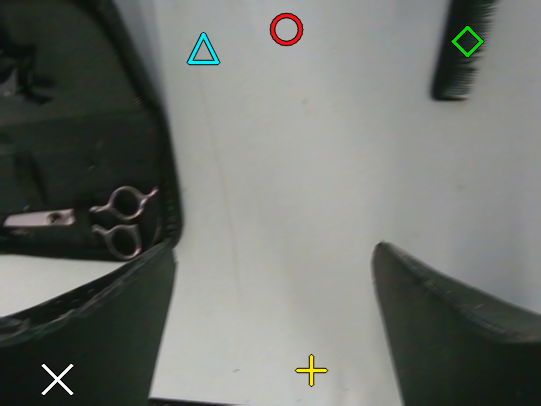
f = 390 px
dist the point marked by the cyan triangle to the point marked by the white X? ~8.9 in
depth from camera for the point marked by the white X About 2.7 in from the camera.
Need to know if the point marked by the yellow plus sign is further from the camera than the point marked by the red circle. Yes.
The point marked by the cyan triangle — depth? Around 9.9 in.
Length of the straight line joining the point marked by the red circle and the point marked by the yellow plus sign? Around 9.5 in, point to point.
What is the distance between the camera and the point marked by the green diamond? The point marked by the green diamond sits about 8.2 in away.
